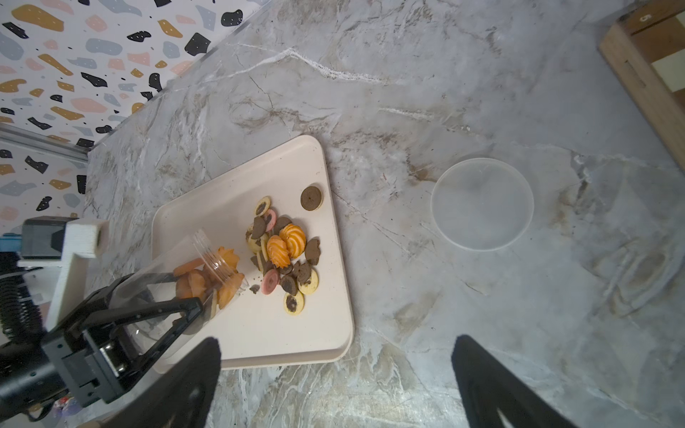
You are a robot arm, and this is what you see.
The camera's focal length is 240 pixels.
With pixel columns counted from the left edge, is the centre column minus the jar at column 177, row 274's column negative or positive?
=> positive
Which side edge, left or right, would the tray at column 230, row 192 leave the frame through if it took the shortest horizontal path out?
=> left
